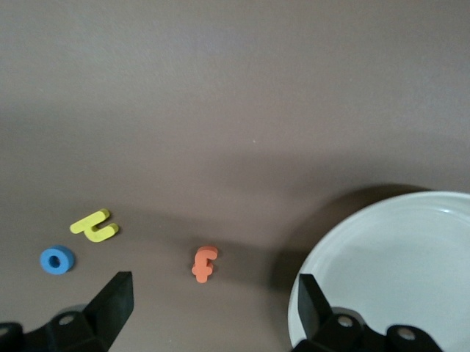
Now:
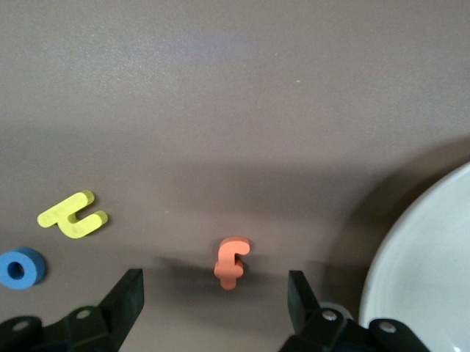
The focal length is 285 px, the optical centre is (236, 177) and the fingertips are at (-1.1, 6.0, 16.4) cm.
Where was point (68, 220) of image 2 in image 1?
[91, 229]
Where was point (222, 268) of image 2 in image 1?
[197, 268]
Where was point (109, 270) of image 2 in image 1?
[118, 265]
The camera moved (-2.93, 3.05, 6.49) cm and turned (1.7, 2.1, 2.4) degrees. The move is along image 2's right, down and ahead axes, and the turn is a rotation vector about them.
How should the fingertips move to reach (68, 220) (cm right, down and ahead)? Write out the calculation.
In image 1: (91, 229)
Lens distortion: small
Without the rotation = (91, 229) rotated by (-1.7, -2.1, -2.4) degrees = (79, 245)
Shift in y = 245 − 220 = 25 px
Pixels from centre = 245 − 177 = 68 px
Depth = (focal length × move down − pixels from centre × move ahead) ÷ shift = (285 × 3.05 − 68 × 6.49) ÷ 25 = (869.25 − 441.32) ÷ 25 = 427.93 ÷ 25 = 17.1 cm
Right of the camera = (x − centre x) × depth ÷ focal length = (68 − 236) × 17.1 ÷ 285 = -10.1 cm
Down from the camera = (y − centre y) × depth ÷ focal length = (220 − 177) × 17.1 ÷ 285 = 2.6 cm
From the fingertips = (right, down, depth) − fingertips = (-10.1, 2.6, 17.1) − (-1.1, 6.0, 16.4) = (-9.0, -3.4, 0.7) cm
Between the fingers? no
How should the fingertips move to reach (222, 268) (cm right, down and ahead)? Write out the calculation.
In image 1: (197, 268)
Lens distortion: small
Without the rotation = (197, 268) rotated by (-1.7, -2.1, -2.4) degrees = (190, 280)
Shift in x = 190 − 222 = -32 px
Pixels from centre = 190 − 236 = -46 px
Depth = (focal length × move right − pixels from centre × move ahead) ÷ shift = (285 × (-2.93) − (-46) × 6.49) ÷ (-32) = (-835.05 − (-298.54)) ÷ (-32) = -536.51 ÷ (-32) = 16.8 cm
Right of the camera = (x − centre x) × depth ÷ focal length = (222 − 236) × 16.8 ÷ 285 = -0.8 cm
Down from the camera = (y − centre y) × depth ÷ focal length = (268 − 177) × 16.8 ÷ 285 = 5.4 cm
From the fingertips = (right, down, depth) − fingertips = (-0.8, 5.4, 16.8) − (-1.1, 6.0, 16.4) = (0.3, -0.6, 0.4) cm
Between the fingers? yes
